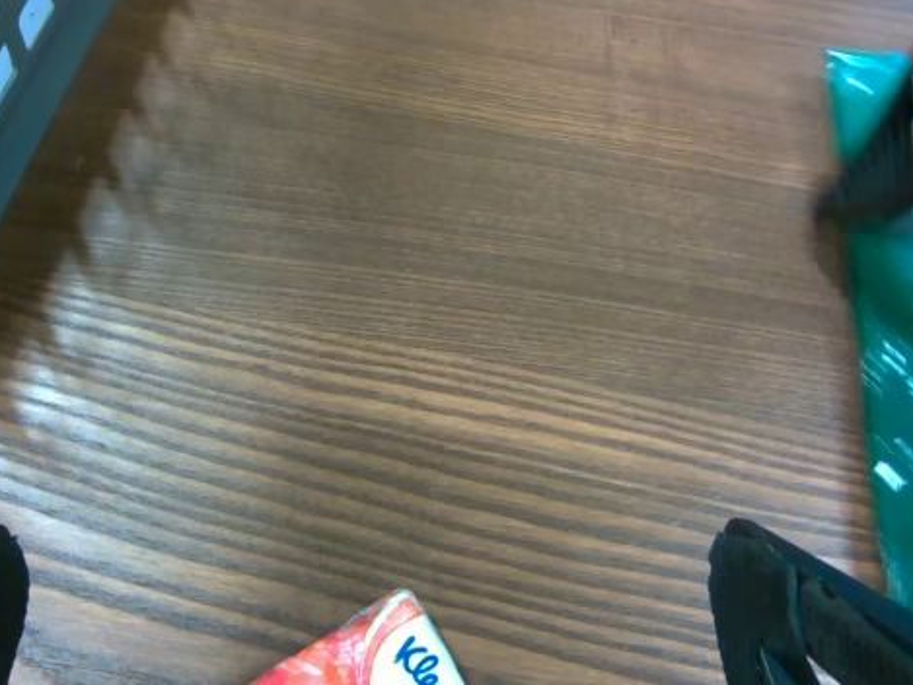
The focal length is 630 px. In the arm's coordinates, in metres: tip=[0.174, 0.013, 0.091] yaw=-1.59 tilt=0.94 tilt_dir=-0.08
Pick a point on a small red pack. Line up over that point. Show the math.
Small red pack: pixel (372, 652)
Where the gripper would land: (352, 608)
Offset right in the picture ≈ 0.006 m
Offset up in the picture ≈ -0.011 m
Picture right, in the arm's axes = (cos(yaw), sin(yaw)) = (cos(-1.59), sin(-1.59)) = (-0.019, -1.000)
Picture up, in the arm's axes = (-sin(yaw), cos(yaw)) = (1.000, -0.019)
Move = offset right × picture right + offset up × picture up = 0.006 × (-0.019, -1.000) + (-0.011) × (1.000, -0.019) = (-0.011, -0.006) m
New position = tip + move = (0.174, 0.013) + (-0.011, -0.006) = (0.163, 0.007) m
Length of the move = √((-0.011)² + (-0.006)²) = 0.013 m
Lined up before moving (within 0.02 m)? 0.013 < 0.02, so yes
